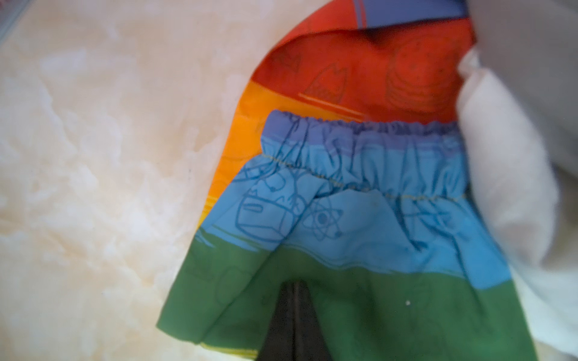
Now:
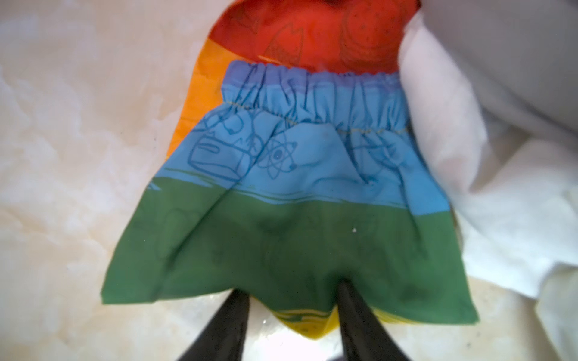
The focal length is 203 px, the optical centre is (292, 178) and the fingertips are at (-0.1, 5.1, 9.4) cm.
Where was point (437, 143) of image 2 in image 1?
[501, 202]
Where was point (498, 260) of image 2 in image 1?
[561, 322]
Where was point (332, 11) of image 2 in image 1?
[378, 51]
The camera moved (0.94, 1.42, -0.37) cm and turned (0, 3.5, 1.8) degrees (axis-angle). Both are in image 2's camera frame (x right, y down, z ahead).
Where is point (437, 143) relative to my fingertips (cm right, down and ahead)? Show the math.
Match in image 1: (501, 202)
Lens distortion: small, but non-square pixels can throw off triangulation
Depth ≈ 7.8 cm
Right of the camera = (x - centre x) * depth / focal length = (437 - 292) * 7.8 / 203 = 5.6 cm
Down from the camera = (y - centre y) * depth / focal length = (143 - 178) * 7.8 / 203 = -1.3 cm
Offset = (right, down, depth) - fingertips = (5.6, -1.3, 7.8) - (-0.1, 5.1, 9.4) = (5.7, -6.4, -1.6) cm
Between the fingers? no
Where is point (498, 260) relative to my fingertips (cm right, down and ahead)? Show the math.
Match in image 1: (561, 322)
Lens distortion: small
Corrected for the turn = (561, 322) rotated by (0, -3.5, -1.8) degrees = (533, 304)
Shift in y = 304 - 260 = 44 px
Pixels from centre = 304 - 178 = 126 px
Depth = (focal length * move down - pixels from centre * move ahead) / shift = (203 * 1.42 - 126 * (-0.37)) / 44 = (288.26 - (-46.62)) / 44 = 334.88 / 44 = 7.6 cm
Right of the camera ≈ 7.7 cm
Down from the camera ≈ 2.9 cm
Offset = (right, down, depth) - fingertips = (7.7, 2.9, 7.6) - (-0.1, 5.1, 9.4) = (7.8, -2.2, -1.8) cm
Between the fingers? no
